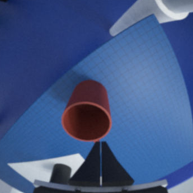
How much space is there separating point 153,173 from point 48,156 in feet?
1.559

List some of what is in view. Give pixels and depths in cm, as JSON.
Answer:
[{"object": "mug", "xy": [88, 115], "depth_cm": 26.0}]

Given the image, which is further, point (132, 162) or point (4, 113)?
point (4, 113)

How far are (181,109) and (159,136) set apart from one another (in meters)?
0.110

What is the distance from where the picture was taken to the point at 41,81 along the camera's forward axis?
120.3cm

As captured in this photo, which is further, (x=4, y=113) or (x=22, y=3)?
(x=4, y=113)

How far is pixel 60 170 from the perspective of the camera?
0.358m

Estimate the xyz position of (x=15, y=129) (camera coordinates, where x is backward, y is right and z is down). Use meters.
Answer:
(-0.319, -0.266, 0.105)

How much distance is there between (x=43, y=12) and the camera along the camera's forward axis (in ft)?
2.890

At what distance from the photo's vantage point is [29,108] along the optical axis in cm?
28.2

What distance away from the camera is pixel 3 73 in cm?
114.4

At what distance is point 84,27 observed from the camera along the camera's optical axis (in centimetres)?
97.0

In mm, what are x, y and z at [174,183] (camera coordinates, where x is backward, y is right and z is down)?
(-965, 981, 1060)

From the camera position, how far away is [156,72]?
235mm

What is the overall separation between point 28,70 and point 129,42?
4.111ft

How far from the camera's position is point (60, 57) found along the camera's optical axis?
1.094 m

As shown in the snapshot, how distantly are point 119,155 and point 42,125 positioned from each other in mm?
266
